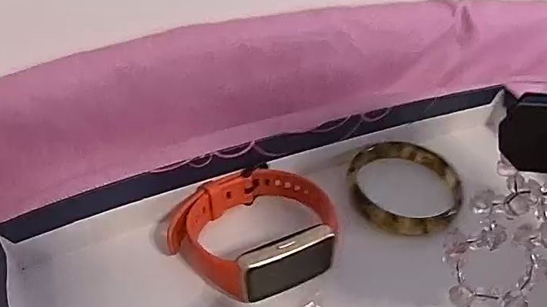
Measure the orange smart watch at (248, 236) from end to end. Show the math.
Actual size ≈ 7.0 cm
Opposite edges: (183, 258), (334, 208)
Apparent size = √((334 - 183)² + (258 - 208)²) = 159 px
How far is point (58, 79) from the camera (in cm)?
23.0
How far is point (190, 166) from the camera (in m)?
0.21
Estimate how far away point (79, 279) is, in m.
0.19
